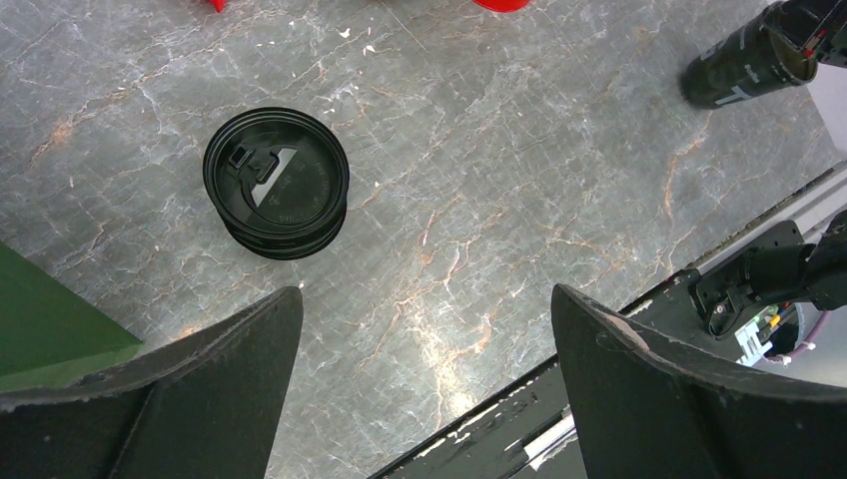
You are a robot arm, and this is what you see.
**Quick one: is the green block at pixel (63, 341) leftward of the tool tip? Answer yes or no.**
yes

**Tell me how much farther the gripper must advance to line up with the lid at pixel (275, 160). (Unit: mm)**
around 151 millimetres

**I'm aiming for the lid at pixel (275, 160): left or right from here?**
left

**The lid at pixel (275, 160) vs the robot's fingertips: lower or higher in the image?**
higher

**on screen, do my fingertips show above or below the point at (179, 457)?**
above

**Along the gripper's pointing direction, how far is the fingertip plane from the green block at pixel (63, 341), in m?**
around 0.016 metres

